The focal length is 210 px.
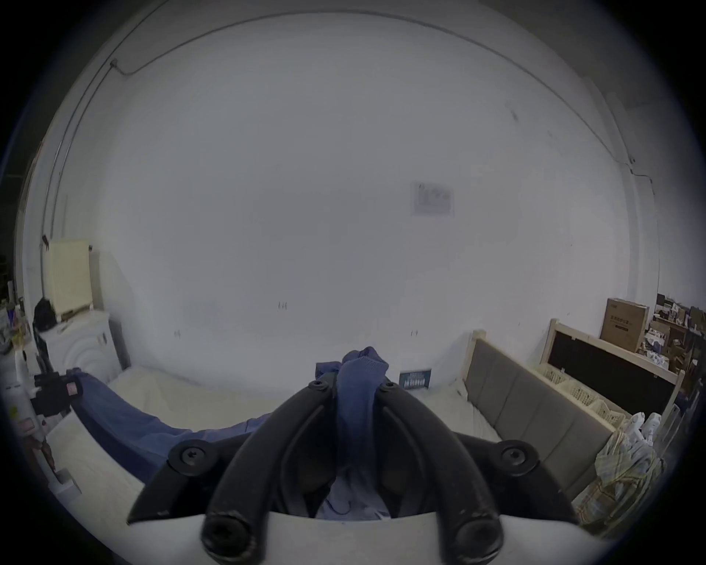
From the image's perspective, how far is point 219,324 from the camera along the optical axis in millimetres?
868

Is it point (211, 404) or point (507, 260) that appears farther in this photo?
point (507, 260)

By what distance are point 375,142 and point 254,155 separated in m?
0.55

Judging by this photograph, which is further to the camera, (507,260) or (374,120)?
(507,260)

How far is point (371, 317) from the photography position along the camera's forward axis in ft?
3.00

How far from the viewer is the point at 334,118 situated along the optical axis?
2.536 feet

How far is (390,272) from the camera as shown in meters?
0.89

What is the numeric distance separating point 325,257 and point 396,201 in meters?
0.39

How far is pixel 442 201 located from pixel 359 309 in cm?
63.0

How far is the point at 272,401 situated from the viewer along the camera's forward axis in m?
0.84

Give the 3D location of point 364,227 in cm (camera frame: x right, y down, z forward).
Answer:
(4.8, -23.1, 85.8)

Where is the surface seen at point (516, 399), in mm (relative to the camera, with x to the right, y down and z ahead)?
(608, 433, 536)

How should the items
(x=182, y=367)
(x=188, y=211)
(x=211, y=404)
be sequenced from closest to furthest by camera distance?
(x=211, y=404) < (x=188, y=211) < (x=182, y=367)

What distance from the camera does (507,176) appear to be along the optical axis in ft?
2.84

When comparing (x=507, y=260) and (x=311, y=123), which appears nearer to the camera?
(x=311, y=123)

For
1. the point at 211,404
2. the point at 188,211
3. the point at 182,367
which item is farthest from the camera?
the point at 182,367

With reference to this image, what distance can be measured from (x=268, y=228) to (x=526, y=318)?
1518 millimetres

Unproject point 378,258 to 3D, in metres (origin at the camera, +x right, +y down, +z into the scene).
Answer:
(0.108, -0.103, 0.880)

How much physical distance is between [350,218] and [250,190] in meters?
0.47

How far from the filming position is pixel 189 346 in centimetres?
86.9

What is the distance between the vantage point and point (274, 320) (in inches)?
34.83

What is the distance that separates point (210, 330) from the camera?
0.87 m

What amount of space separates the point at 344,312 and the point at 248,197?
0.67 m
